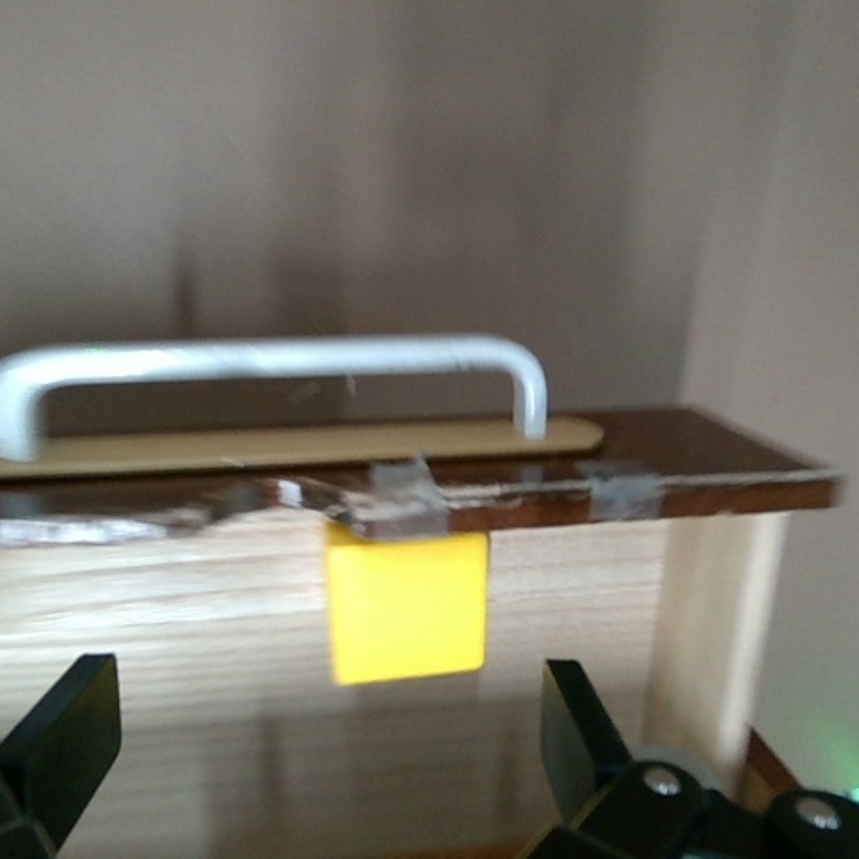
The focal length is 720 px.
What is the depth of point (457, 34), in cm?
32.9
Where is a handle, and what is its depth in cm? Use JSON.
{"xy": [13, 384], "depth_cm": 22.3}
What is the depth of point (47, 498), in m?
0.206
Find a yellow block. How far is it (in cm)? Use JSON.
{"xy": [407, 602], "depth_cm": 23.7}
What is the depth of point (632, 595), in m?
0.294
